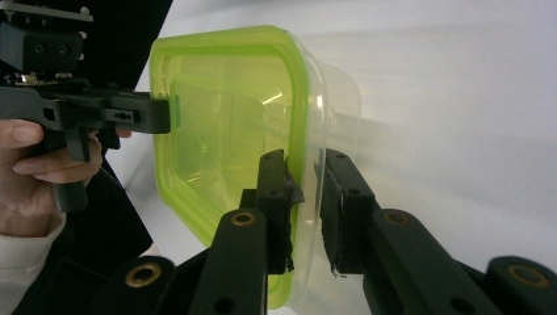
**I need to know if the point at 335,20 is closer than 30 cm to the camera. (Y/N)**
Y.

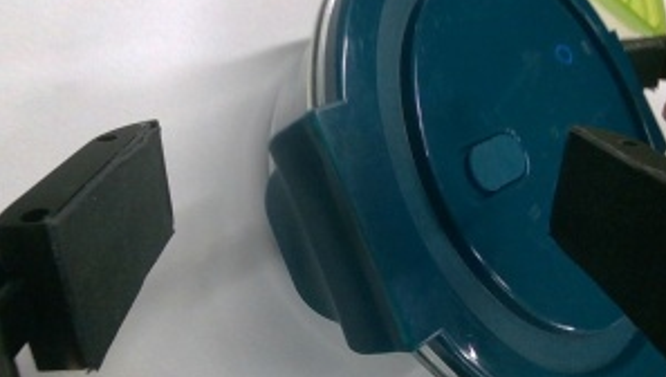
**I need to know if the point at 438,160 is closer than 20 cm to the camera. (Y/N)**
Y.

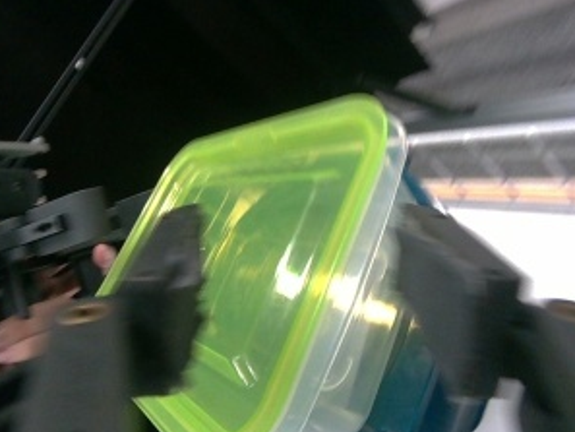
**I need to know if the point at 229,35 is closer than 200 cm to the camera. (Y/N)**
Y.

